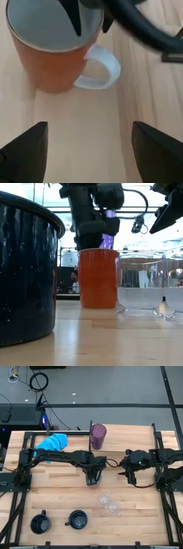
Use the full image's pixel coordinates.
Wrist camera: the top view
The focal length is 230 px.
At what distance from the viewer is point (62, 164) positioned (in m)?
0.28

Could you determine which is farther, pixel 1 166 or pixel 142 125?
pixel 142 125

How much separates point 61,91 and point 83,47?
109mm

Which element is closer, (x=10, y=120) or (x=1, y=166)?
(x=1, y=166)

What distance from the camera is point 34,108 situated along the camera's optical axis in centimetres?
29.8

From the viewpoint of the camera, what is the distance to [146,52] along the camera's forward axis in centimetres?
36.0

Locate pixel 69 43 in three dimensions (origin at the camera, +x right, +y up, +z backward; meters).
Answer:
(-0.020, 0.043, -0.208)

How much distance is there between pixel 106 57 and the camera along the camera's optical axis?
231mm

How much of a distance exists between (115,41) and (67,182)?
0.706ft

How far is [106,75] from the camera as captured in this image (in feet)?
1.09

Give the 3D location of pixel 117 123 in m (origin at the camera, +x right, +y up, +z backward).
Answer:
(0.033, -0.042, -0.309)

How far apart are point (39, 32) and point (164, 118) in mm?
206

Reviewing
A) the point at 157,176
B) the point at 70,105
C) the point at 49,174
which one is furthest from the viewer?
the point at 70,105

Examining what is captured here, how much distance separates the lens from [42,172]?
0.290 ft

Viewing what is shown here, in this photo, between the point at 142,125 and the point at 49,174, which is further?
the point at 49,174

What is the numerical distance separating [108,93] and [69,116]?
6.4cm

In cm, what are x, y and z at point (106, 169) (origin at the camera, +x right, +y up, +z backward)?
(1.8, -9.6, -28.4)

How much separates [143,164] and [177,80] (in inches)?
10.93

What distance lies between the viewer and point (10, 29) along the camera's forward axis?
20.4 cm

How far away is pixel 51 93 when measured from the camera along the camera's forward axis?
310mm

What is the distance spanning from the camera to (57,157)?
0.28 meters

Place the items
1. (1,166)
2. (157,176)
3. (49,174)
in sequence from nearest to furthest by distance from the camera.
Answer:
(1,166), (157,176), (49,174)

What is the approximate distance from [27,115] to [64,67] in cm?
9.9
